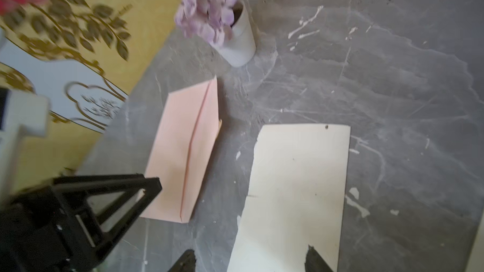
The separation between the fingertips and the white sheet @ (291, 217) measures 9.6 cm.
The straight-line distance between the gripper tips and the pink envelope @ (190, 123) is 25.1 cm.
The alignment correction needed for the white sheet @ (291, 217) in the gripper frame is 4.4 cm right and 4.3 cm down.
